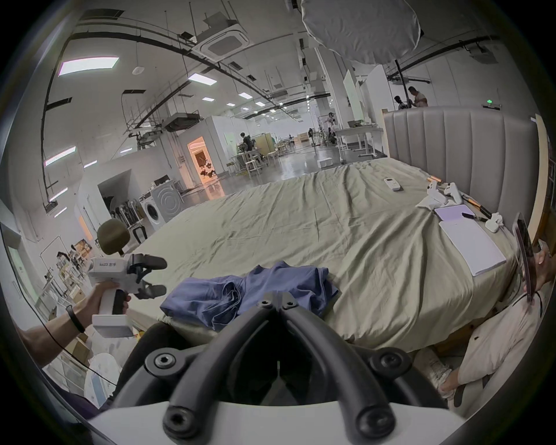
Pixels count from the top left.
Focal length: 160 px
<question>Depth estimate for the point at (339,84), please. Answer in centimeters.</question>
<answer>416.4 centimeters</answer>
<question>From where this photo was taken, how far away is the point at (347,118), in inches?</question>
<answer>187.0 inches</answer>
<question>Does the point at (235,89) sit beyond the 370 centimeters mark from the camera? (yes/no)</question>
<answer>yes</answer>
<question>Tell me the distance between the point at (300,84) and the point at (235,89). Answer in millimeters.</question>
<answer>3087 millimeters</answer>
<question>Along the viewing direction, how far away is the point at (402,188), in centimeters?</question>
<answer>56.5 centimeters</answer>
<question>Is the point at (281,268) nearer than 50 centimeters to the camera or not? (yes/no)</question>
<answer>yes</answer>
